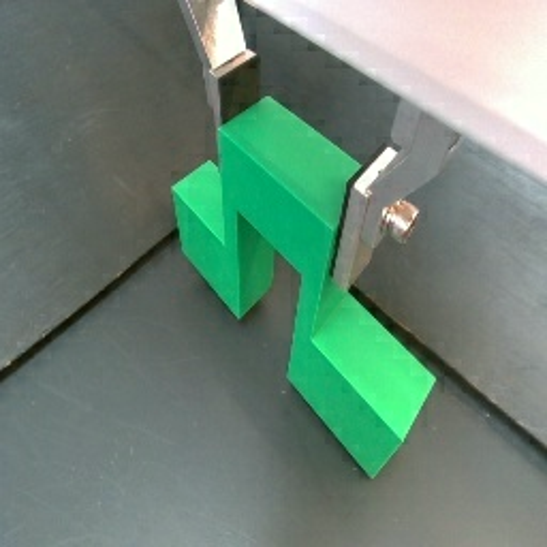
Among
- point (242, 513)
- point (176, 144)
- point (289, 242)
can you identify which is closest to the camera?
point (289, 242)

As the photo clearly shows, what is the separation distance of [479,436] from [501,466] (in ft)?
0.046

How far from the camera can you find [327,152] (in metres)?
0.147

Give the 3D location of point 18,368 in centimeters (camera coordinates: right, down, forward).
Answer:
(-15.8, 4.4, 21.0)

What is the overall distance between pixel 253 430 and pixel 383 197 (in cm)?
12.8

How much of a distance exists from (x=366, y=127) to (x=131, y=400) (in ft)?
0.659

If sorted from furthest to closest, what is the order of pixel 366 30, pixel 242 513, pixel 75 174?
1. pixel 75 174
2. pixel 242 513
3. pixel 366 30

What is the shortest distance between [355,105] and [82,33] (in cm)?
19.0

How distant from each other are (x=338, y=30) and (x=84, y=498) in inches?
7.72

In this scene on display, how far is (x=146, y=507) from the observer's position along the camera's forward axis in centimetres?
17.1

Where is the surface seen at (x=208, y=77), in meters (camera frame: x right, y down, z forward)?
(-0.026, -0.065, 0.146)

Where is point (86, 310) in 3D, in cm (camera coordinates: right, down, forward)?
(-12.6, 1.8, 23.2)

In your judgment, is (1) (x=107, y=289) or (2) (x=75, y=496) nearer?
(2) (x=75, y=496)

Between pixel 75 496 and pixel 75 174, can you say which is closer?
pixel 75 496

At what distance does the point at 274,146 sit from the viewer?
0.487 ft

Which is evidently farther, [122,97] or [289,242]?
[122,97]

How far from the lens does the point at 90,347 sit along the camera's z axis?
21.8 centimetres

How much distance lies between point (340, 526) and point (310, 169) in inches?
5.19

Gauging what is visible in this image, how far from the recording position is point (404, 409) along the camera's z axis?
155mm

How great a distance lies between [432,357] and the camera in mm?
210

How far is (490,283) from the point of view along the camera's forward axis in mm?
190

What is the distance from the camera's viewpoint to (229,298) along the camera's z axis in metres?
0.224

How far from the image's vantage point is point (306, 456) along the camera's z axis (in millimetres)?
184
